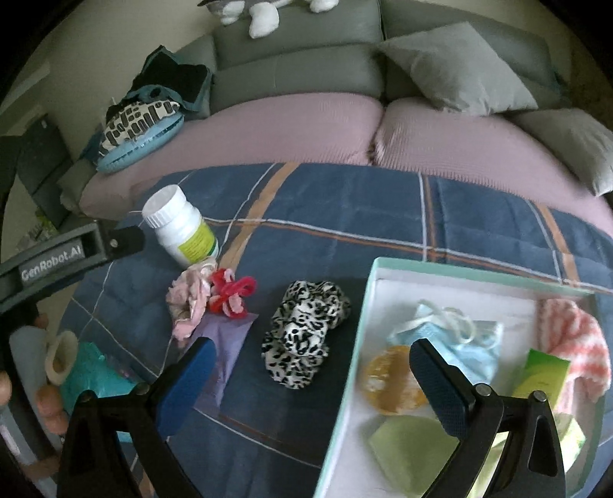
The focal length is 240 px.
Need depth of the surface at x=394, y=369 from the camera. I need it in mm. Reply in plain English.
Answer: Measured from the camera, the surface at x=394, y=369 is 143 millimeters away.
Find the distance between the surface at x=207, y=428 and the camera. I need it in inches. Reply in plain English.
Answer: The camera sees the surface at x=207, y=428 at a depth of 6 inches.
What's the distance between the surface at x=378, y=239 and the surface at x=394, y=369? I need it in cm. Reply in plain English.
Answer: The distance separating the surface at x=378, y=239 and the surface at x=394, y=369 is roughly 14 centimeters.
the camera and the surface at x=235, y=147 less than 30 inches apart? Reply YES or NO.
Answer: YES
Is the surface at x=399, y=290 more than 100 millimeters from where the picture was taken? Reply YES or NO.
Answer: YES
